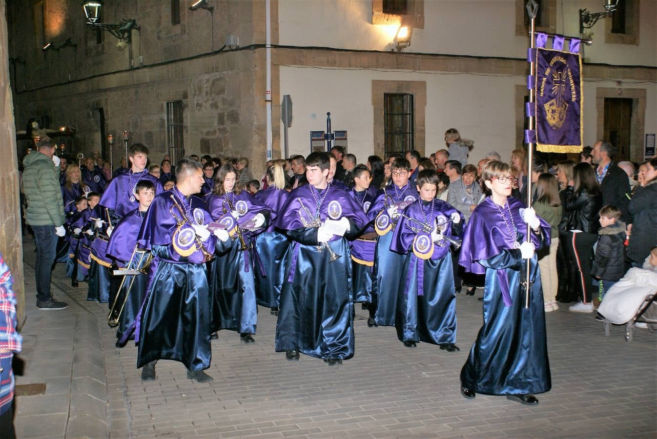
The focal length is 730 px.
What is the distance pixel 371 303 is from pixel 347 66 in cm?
1055

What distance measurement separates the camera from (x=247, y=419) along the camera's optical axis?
5.76 metres

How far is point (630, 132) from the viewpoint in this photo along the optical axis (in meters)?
23.7

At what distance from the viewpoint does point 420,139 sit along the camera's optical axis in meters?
19.9

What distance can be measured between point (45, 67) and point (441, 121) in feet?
59.8

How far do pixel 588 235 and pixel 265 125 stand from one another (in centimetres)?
966

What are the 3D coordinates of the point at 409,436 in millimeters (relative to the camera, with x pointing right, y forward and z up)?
(597, 5359, -1594)

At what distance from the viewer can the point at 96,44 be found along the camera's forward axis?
25391 mm

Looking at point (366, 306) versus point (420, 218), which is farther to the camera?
point (366, 306)

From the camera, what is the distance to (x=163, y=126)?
21.5 metres

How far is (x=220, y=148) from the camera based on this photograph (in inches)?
741

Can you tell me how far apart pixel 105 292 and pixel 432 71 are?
12318mm

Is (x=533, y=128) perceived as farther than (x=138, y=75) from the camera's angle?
No

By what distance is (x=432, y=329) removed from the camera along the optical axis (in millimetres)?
7863

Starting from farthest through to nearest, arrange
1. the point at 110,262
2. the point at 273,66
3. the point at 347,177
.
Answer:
the point at 273,66
the point at 347,177
the point at 110,262

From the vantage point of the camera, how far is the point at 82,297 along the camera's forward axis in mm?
10930

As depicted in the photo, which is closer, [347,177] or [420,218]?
[420,218]

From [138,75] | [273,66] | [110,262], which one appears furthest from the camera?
[138,75]

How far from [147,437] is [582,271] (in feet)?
20.9

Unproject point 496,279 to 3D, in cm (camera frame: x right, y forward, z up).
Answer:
(140, 609, -50)

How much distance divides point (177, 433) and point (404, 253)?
11.2 feet

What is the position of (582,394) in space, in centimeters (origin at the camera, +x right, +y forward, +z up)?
(217, 624, -150)

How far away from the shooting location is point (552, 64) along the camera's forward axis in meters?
6.45
